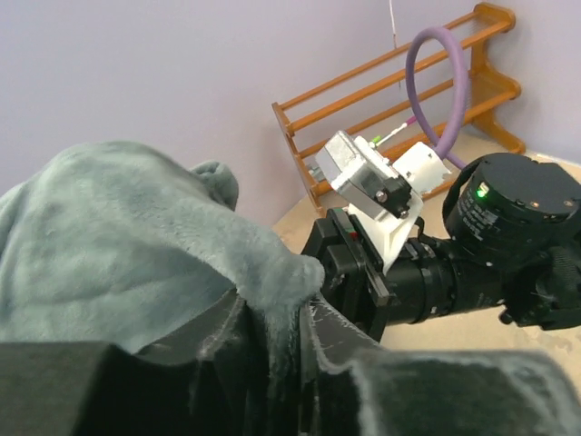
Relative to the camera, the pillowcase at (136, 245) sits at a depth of 0.151 meters.
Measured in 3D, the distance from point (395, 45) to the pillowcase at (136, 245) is 1.008 meters.
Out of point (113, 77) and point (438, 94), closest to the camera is point (113, 77).
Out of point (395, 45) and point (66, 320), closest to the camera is point (66, 320).
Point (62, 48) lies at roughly 0.516 meters from the camera.
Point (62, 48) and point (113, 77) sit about 0.077 meters from each other.
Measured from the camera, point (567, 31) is 0.659 meters away.
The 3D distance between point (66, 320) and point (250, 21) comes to 0.677 meters.
